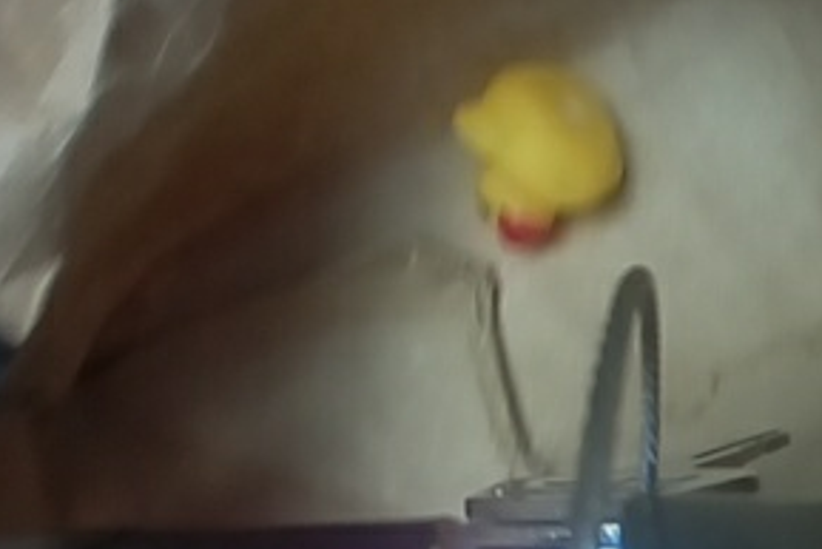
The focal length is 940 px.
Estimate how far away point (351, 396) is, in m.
0.20
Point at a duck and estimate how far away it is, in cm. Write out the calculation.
Pixel: (544, 140)
Endpoints: (491, 80), (585, 215)
Span in the image = √((585 - 491)² + (215 - 80)²) = 165 px
True span ≈ 3.2 cm
Distance from the camera = focal length · true span / span in the image = 940 · 3.2 / 165 = 18.2 cm
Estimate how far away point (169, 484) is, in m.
0.20
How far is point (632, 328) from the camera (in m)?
0.19
